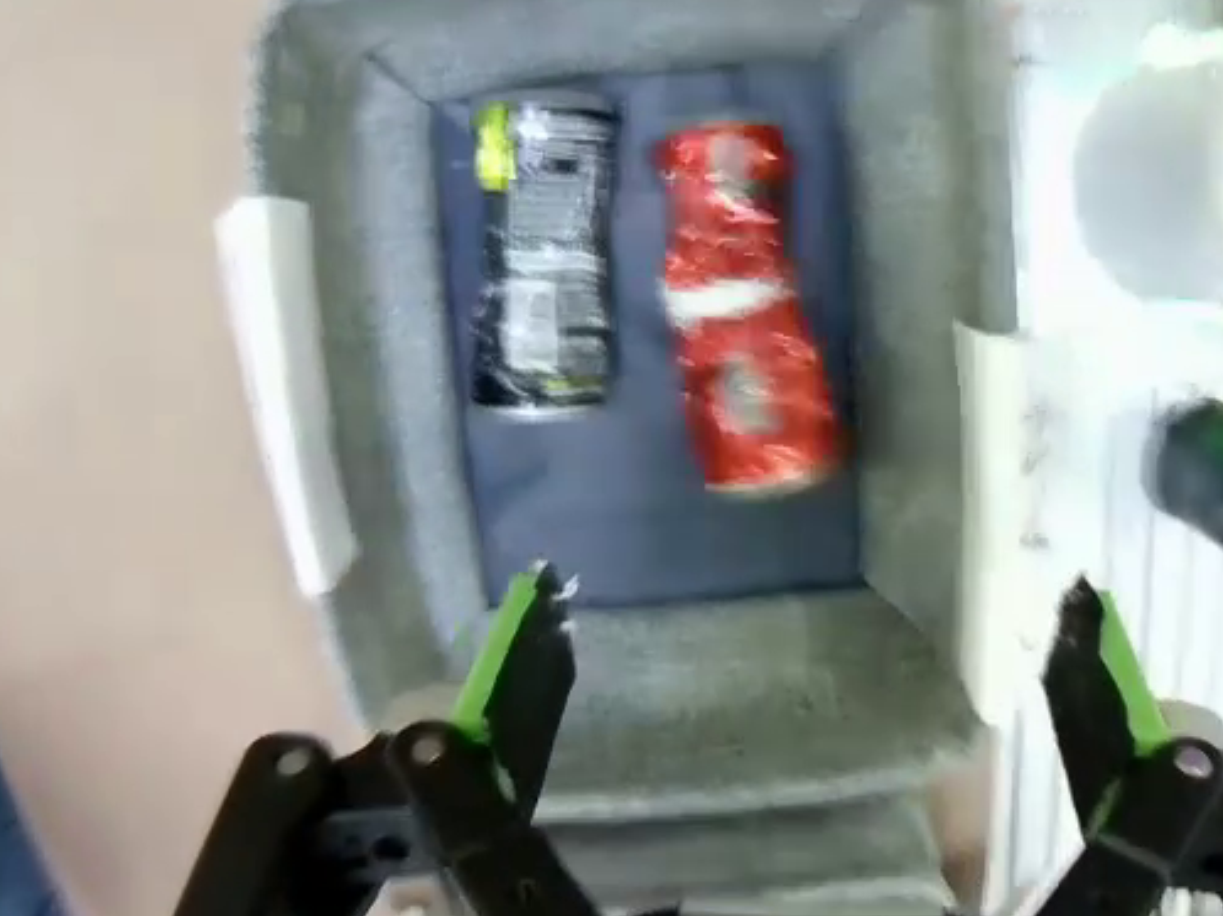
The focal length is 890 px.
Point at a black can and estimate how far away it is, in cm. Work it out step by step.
Pixel: (541, 256)
Edge pixels: (544, 406), (547, 102)
Size in pixels = √((547 - 544)² + (406 - 102)²) = 304 px
Physical size ≈ 10.5 cm
Distance from the camera = focal length × physical size / size in pixels = 890 × 10.5 / 304 = 30.7 cm
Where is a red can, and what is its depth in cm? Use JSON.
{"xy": [745, 308], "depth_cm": 30.1}
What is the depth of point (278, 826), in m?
0.080
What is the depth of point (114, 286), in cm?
33.7
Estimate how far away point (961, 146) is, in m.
0.270
